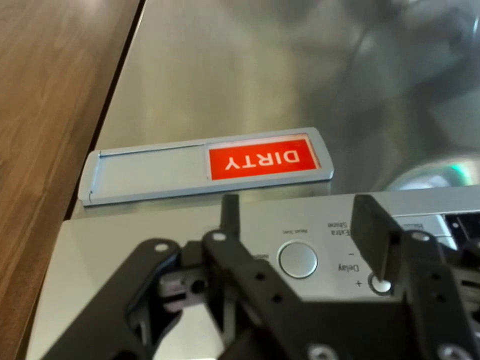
Question: Determine whether the large round button located at <298, 259> is wider than 0.95 centimetres.
Answer: yes

Question: Tell me the distance between the red DIRTY sign located at <264, 159> and the large round button located at <298, 259>.
Answer: 9 centimetres

Question: Given the large round button located at <298, 259> and the red DIRTY sign located at <264, 159>, return the one farther from the camera.
Answer: the red DIRTY sign

